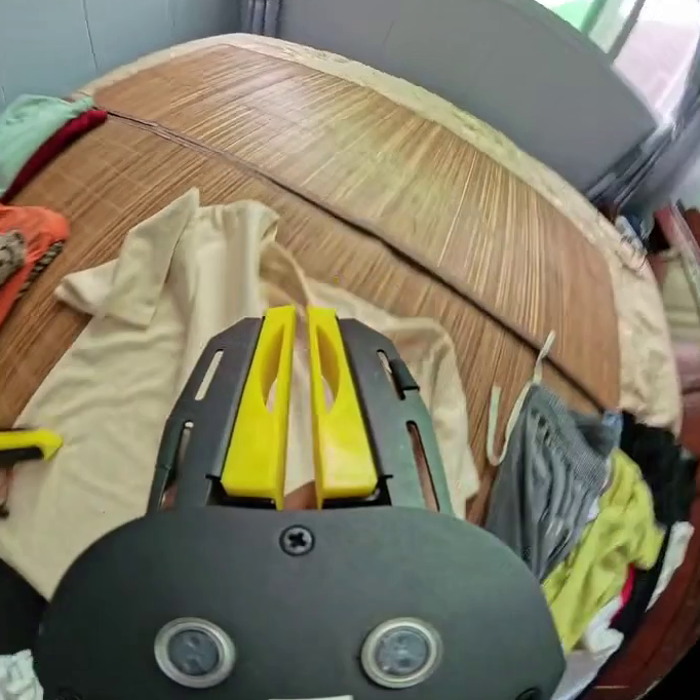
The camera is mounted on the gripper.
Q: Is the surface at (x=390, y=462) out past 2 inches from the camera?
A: yes
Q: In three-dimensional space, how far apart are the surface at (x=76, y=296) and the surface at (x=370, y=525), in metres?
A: roughly 0.45 metres
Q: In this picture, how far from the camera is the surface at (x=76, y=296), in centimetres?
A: roughly 27 centimetres
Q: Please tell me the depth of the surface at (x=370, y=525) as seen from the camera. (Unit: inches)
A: roughly 2 inches
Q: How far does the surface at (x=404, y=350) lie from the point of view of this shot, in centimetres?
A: roughly 39 centimetres
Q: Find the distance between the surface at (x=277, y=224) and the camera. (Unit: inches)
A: roughly 16 inches
